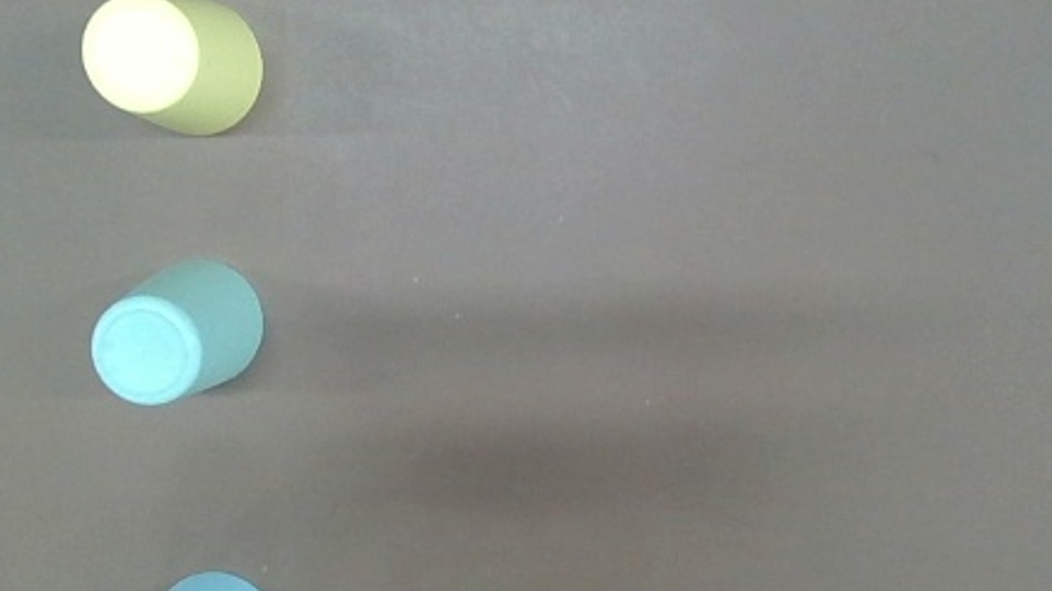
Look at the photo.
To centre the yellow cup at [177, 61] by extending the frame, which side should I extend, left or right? Left
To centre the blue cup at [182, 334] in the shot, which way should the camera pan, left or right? Left
